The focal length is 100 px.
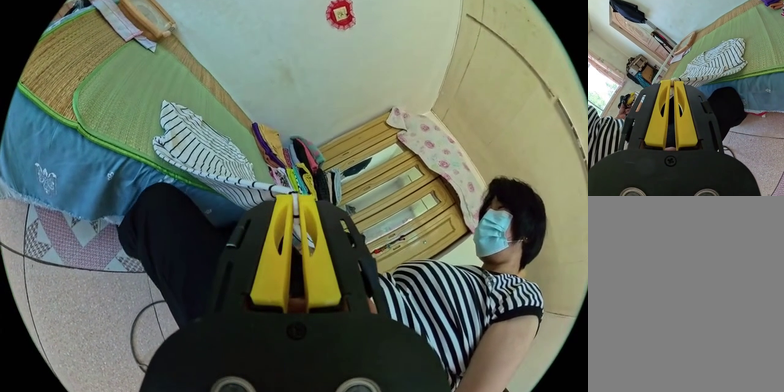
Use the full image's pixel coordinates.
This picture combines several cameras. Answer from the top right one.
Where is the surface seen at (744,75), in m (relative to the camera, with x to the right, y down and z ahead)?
(0.288, -0.097, 0.444)

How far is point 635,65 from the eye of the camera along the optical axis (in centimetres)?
269.7

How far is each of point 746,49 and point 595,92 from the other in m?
4.48

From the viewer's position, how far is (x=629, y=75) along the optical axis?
3.13 metres

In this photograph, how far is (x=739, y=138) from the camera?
0.86 meters

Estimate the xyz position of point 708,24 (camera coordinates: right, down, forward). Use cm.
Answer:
(38.1, -108.9, 125.8)

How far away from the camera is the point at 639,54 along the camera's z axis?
282.0 cm

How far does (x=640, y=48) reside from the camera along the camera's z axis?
2.52 metres

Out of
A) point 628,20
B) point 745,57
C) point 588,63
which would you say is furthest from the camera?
point 588,63

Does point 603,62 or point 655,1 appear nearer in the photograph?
point 655,1

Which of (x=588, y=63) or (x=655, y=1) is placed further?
(x=588, y=63)

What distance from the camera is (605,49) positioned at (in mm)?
2754

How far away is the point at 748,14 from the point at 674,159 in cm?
114.1

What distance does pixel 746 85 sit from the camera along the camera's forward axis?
0.46m

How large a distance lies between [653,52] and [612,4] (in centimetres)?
174.0

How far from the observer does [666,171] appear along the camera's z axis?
0.05m

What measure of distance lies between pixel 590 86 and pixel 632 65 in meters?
2.08
